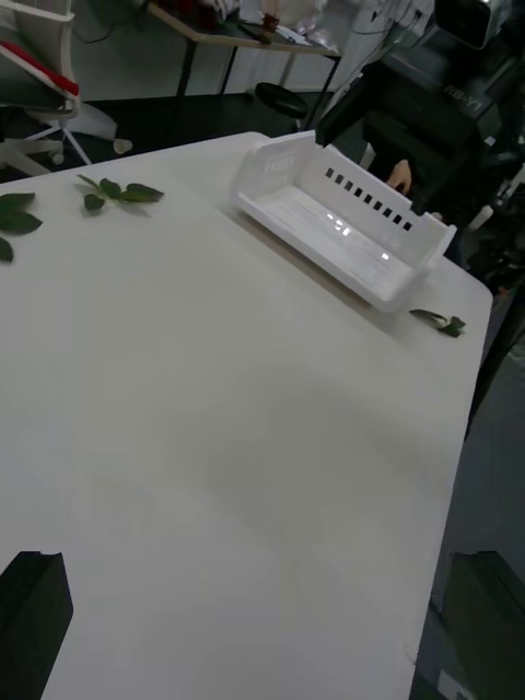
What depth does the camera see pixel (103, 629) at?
0.31m
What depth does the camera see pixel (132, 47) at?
2.46m
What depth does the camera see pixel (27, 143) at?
1.79m
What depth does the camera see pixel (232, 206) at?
0.80m
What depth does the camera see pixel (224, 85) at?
3.40m
